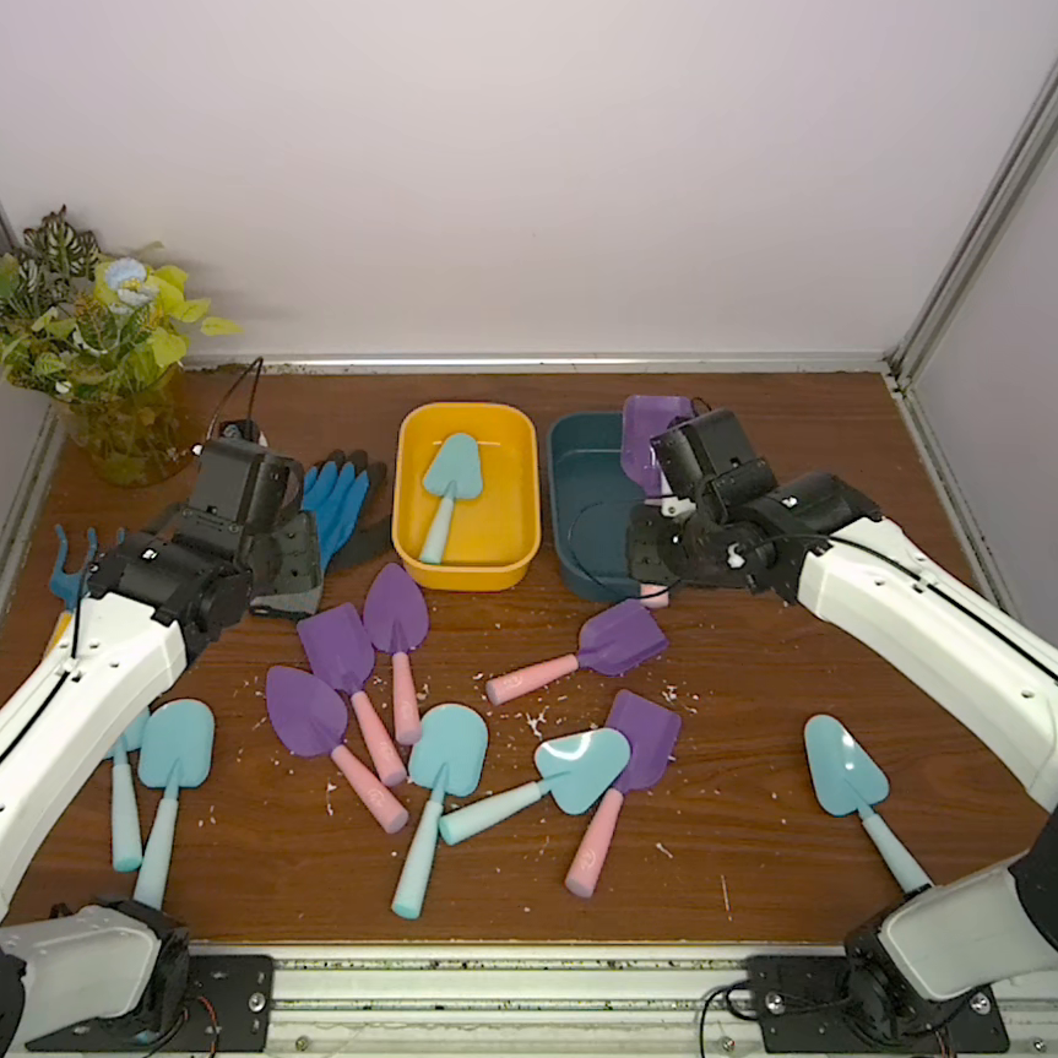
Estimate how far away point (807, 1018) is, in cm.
73.9
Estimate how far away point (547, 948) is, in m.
0.782
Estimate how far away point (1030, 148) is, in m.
0.972
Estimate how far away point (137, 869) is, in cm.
80.7
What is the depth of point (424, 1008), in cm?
76.4
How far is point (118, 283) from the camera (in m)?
0.966
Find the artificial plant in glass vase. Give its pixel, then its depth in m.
(98, 329), 0.996 m
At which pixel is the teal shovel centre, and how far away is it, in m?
(448, 749), 0.884 m
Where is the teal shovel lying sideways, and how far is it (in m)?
(574, 769), 0.875 m
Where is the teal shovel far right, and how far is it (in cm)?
(847, 781), 85.7 cm
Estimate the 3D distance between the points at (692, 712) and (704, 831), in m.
0.116
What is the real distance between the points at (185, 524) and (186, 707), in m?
0.367
